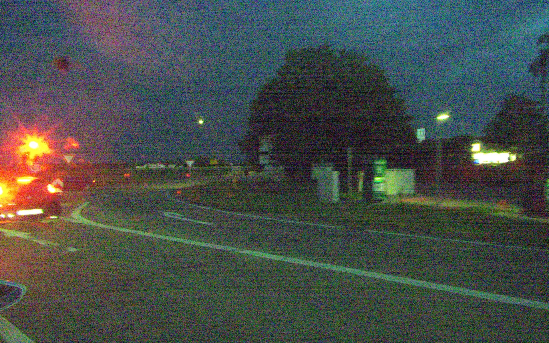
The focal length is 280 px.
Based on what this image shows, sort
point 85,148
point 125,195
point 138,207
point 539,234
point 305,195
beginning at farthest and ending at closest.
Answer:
point 125,195 > point 85,148 > point 305,195 > point 138,207 > point 539,234

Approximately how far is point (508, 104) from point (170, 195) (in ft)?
133

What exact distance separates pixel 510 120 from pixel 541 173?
32.4 meters

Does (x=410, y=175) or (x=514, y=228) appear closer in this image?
(x=514, y=228)

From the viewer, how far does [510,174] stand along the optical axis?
2447 cm

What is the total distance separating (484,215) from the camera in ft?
32.2

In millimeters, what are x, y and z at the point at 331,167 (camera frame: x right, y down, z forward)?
(4852, -791, 24167)

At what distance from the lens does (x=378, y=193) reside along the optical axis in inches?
556

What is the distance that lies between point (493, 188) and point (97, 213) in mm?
29633

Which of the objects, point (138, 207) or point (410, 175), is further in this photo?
point (410, 175)

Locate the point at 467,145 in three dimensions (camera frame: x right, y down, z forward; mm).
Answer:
(21067, -3236, 30778)

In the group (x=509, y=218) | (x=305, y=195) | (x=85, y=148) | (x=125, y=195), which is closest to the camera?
(x=509, y=218)

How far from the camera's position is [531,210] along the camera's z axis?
9.44 metres

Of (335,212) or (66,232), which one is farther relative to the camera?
(335,212)

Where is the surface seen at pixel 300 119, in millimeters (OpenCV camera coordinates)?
(2206, -4628, 23661)

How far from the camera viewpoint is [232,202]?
1485 cm

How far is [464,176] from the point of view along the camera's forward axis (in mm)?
29175

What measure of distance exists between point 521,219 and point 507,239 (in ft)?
11.1

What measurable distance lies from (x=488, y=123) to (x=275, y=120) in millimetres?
30973

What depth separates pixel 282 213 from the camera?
424 inches

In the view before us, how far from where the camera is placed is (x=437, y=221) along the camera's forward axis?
8534 millimetres

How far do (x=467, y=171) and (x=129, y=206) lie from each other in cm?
3152

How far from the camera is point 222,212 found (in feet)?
39.4
